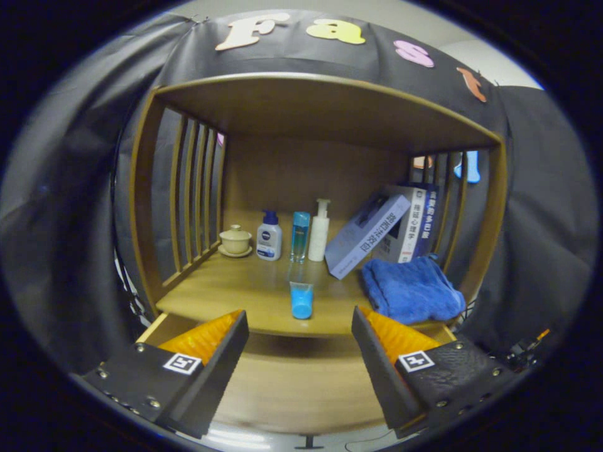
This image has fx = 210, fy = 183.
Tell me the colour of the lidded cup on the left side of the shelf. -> Cream or pale yellow
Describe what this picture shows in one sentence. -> A two-fingered gripper faces a wooden shelf holding a lidded cup, several bottles, a tube, some leaning books and a blue cloth, with black fabric around it and colourful letters above.
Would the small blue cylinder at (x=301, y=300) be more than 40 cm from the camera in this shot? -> No.
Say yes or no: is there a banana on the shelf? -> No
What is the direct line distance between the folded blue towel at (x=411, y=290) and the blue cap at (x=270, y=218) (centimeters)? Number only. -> 35.3
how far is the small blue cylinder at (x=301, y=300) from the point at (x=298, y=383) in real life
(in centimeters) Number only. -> 17.7
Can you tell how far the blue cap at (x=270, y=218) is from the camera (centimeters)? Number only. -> 48.6
